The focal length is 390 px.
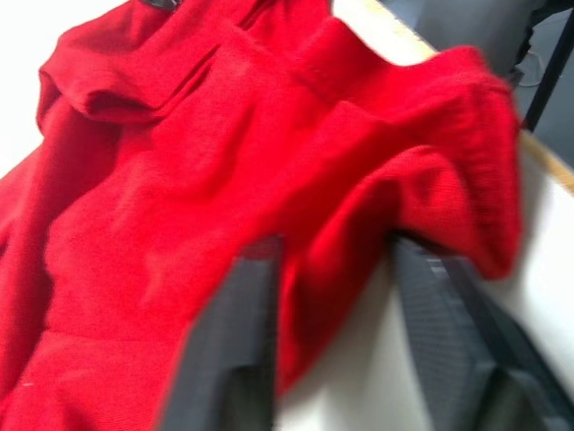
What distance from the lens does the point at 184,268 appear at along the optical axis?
4.34 inches

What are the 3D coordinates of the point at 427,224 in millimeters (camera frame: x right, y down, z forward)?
(31, 2, 86)

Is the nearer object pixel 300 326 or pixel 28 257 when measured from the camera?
pixel 300 326

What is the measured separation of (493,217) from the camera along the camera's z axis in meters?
0.09

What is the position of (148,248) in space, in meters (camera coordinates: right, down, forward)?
(-0.044, 0.011, 0.125)

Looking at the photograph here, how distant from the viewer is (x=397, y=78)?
11.1 centimetres

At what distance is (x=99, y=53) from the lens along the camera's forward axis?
186mm

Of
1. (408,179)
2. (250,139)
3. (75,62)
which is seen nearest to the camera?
(408,179)

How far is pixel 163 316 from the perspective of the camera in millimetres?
110

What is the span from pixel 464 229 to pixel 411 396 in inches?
1.58

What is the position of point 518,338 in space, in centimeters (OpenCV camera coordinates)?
(3.7, 1.9, 6.0)

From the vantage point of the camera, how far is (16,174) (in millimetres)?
199

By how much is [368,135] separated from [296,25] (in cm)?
8.4

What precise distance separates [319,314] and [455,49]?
3.16 inches

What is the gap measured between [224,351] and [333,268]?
0.130ft

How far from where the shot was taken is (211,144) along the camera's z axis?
0.416 ft

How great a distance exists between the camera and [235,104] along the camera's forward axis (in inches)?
5.12

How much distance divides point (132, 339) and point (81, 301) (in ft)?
0.09

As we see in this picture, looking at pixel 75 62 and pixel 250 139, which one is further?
pixel 75 62

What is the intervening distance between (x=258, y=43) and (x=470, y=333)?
126mm

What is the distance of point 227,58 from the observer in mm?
153

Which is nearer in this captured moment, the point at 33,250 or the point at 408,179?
the point at 408,179

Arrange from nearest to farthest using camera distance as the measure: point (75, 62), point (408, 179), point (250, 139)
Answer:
point (408, 179), point (250, 139), point (75, 62)
